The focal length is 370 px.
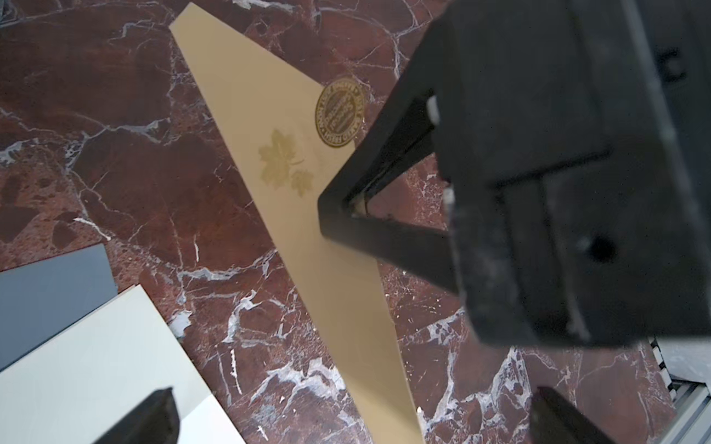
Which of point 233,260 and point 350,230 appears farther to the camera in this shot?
point 233,260

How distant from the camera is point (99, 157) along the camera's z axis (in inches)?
11.01

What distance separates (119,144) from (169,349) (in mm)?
153

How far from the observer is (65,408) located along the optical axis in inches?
9.64

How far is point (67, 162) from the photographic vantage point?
27.0 cm

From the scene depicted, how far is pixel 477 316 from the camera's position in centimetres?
7.9

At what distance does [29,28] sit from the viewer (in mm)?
274

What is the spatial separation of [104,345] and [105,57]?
21.2cm

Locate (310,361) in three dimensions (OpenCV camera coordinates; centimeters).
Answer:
(-3.8, 11.1, 32.2)

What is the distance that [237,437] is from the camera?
28.7cm

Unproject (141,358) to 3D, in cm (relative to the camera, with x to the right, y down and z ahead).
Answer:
(-15.3, 9.0, 26.8)

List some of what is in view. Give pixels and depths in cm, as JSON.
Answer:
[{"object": "gold seal", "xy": [342, 113], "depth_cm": 14.5}]

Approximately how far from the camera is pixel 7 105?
0.260 metres

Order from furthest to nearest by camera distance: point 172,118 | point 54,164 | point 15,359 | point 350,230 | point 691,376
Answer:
point 691,376 → point 172,118 → point 54,164 → point 15,359 → point 350,230

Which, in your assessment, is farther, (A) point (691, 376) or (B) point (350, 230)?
(A) point (691, 376)

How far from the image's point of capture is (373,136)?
0.368 ft

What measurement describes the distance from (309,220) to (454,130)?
0.082m

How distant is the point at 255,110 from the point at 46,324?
0.695 ft
